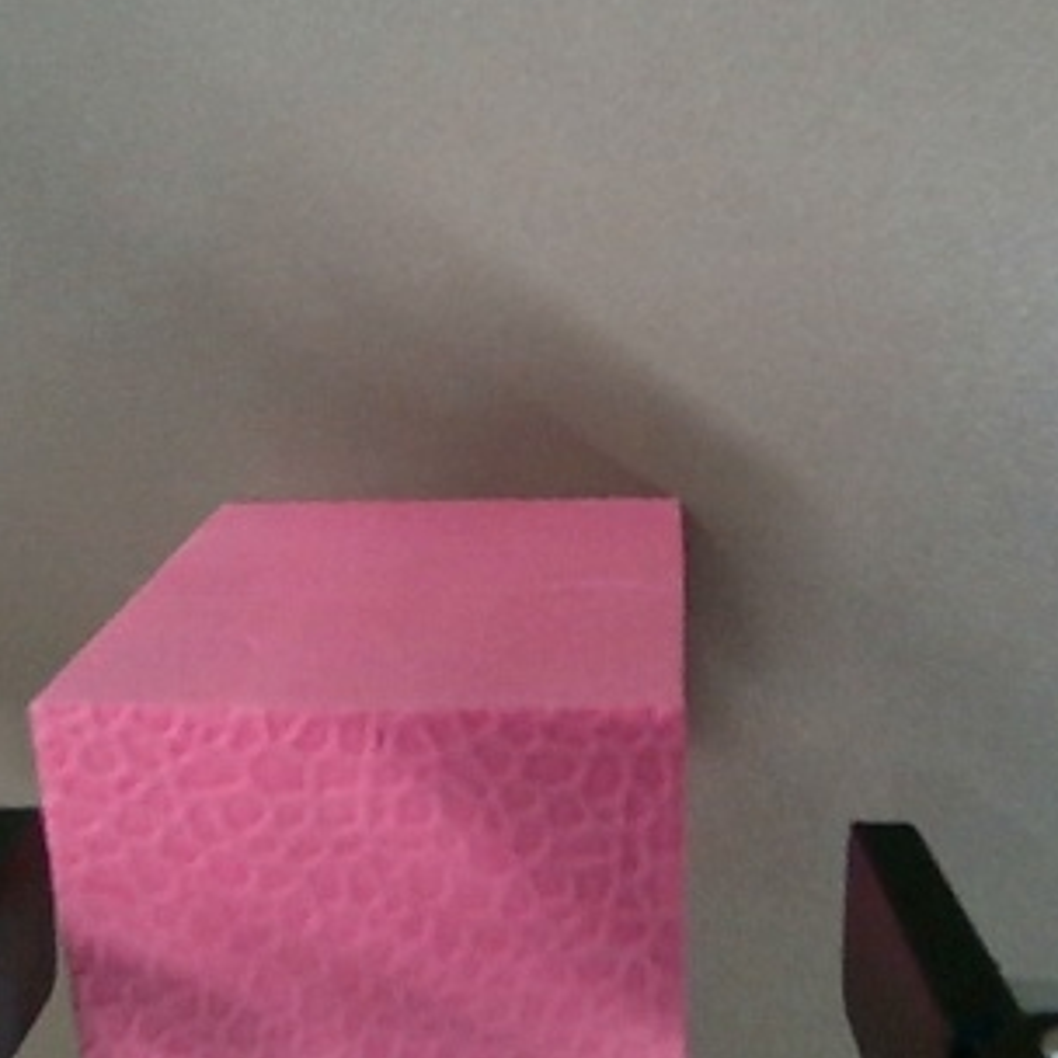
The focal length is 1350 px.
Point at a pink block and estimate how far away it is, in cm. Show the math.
Location: (360, 763)
Opposite edges: (53, 849), (680, 849)
Apparent span = 680 - 53 = 627 px
True span ~ 5.5 cm
Depth = focal length * true span / apparent span = 1350 * 5.5 / 627 = 11.8 cm
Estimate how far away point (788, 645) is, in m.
0.18
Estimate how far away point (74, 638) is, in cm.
18.5
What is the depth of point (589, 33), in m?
0.16
